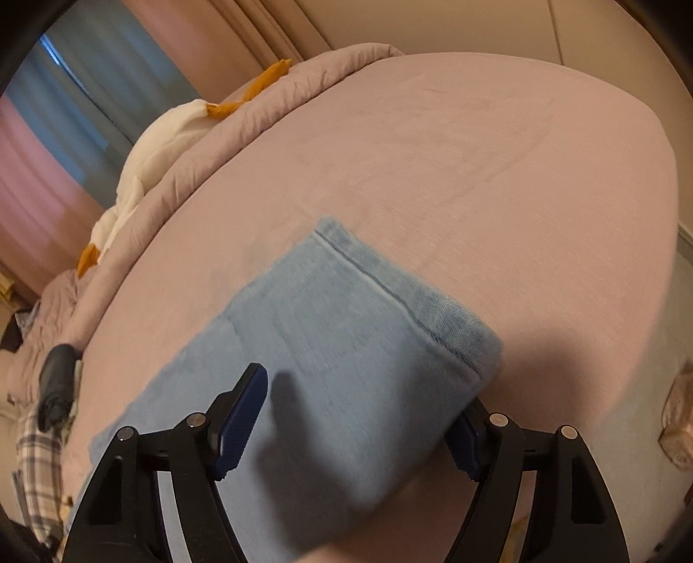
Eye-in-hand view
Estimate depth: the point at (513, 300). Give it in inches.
approximately 3.6 inches
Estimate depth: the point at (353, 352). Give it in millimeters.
approximately 111 millimeters
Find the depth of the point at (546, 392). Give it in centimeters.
approximately 7.0 centimeters
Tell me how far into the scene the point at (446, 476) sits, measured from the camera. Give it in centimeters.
approximately 7.4 centimeters
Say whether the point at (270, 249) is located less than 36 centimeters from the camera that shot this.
yes
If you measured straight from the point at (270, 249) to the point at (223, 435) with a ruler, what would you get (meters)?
approximately 0.148 meters
